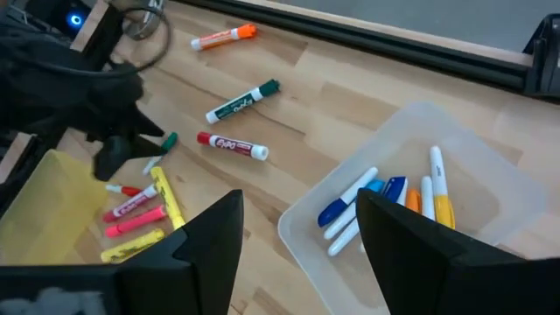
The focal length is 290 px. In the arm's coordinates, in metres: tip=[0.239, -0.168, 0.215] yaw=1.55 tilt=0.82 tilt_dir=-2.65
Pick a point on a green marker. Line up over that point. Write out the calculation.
Green marker: pixel (267, 88)
Where the gripper would land: (386, 235)
Error right in the image ≈ -0.130 m
Error up in the image ≈ 0.198 m
Image right, in the arm's axes = (cos(yaw), sin(yaw)) = (cos(1.55), sin(1.55)) = (0.021, 1.000)
Image up, in the arm's axes = (-sin(yaw), cos(yaw)) = (-1.000, 0.021)
Move = error right * image right + error up * image up = -0.130 * (0.021, 1.000) + 0.198 * (-1.000, 0.021) = (-0.201, -0.126) m
Target = tip + move = (0.239, -0.168) + (-0.201, -0.126) = (0.038, -0.294) m
Distance to move = sqrt((-0.201)^2 + (-0.126)^2) = 0.237 m
Lined up to begin with (within 0.02 m)? 0.237 >= 0.02, so no
